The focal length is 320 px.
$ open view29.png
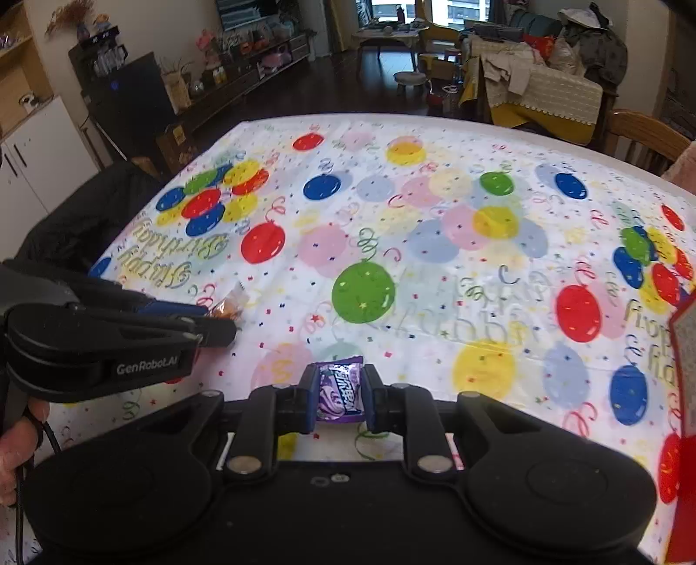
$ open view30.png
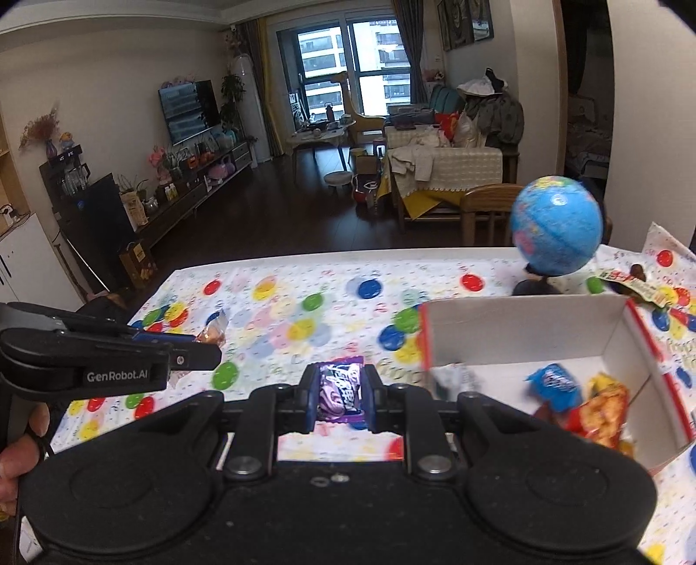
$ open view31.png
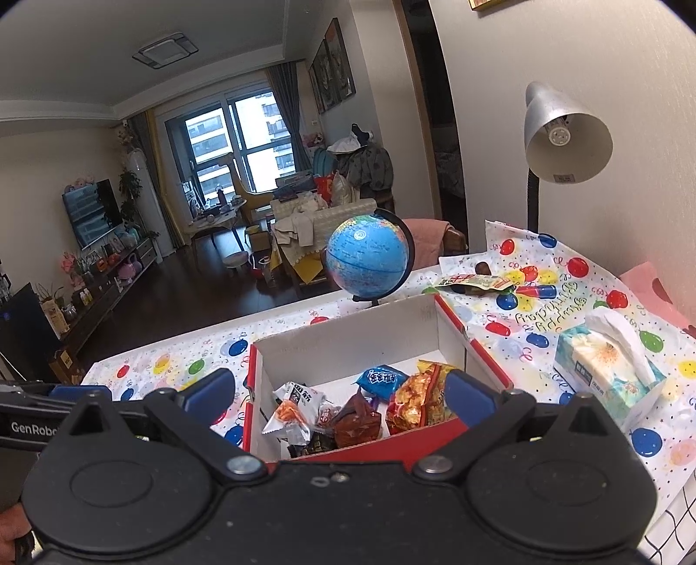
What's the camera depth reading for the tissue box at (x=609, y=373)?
Around 28.1 cm.

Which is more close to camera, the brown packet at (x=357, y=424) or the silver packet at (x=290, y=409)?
Pretty sure it's the brown packet.

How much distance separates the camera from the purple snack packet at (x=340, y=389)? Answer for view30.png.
12.4 cm from the camera.

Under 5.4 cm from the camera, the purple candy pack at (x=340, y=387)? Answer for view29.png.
no

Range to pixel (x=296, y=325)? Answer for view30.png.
That's 51.2 cm.

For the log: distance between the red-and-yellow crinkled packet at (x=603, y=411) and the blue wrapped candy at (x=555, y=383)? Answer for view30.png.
Straight line: 7.7 cm.

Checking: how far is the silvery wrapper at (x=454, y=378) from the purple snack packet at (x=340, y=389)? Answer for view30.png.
They're about 24.8 cm apart.

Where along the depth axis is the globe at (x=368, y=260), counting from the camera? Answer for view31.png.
I'd estimate 49.3 cm.

